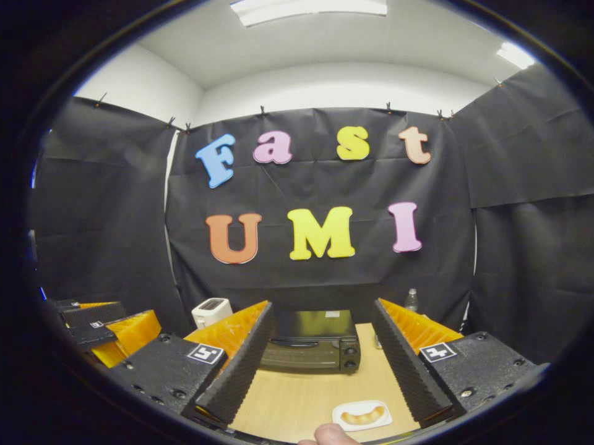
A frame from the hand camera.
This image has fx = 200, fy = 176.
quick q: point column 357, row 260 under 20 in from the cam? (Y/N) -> N
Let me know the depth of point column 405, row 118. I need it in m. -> The depth is 1.053 m.
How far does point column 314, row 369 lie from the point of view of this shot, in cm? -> I'd say 46.3 cm.
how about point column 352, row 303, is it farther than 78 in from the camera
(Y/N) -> N
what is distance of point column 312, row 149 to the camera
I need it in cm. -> Maybe 109.7 cm.
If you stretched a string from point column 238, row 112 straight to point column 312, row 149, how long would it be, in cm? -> Roughly 66.9 cm.
